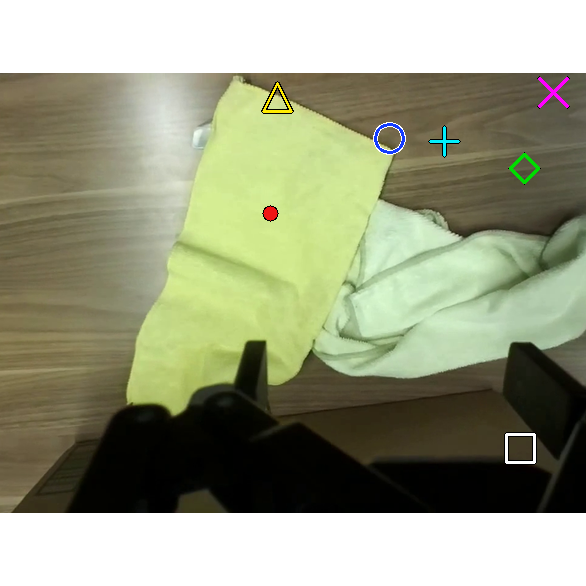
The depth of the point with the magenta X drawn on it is 370 mm.
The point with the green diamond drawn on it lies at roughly 388 mm from the camera.
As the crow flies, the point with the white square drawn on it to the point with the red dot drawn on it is 293 mm.
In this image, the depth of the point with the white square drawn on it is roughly 365 mm.
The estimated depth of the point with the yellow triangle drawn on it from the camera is 381 mm.
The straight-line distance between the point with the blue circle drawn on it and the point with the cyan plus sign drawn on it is 48 mm.
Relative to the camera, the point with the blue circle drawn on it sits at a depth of 390 mm.
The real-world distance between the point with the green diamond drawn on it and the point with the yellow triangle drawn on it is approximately 223 mm.
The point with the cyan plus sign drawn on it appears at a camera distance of 387 mm.
